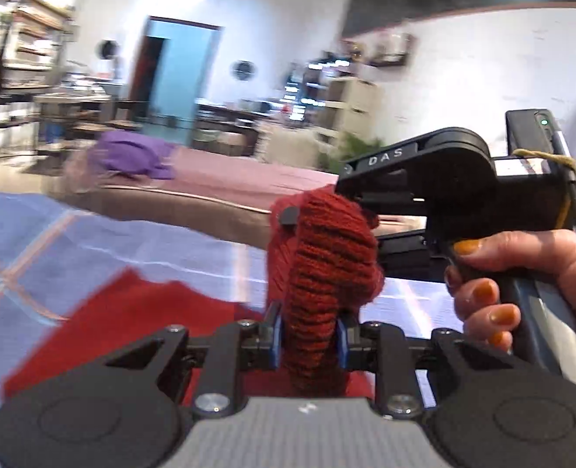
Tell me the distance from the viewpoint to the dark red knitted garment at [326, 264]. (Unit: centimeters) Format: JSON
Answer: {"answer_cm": 12.2}
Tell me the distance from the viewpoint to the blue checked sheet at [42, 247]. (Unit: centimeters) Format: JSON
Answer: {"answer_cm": 34.4}
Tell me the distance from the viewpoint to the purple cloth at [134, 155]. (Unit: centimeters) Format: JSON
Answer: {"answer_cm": 89.0}
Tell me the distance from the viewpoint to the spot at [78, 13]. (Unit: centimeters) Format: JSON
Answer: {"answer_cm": 340.2}
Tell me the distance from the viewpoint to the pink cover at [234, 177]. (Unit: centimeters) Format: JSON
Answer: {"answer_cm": 106.5}
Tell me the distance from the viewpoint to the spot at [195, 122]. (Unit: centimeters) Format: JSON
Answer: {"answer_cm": 483.0}
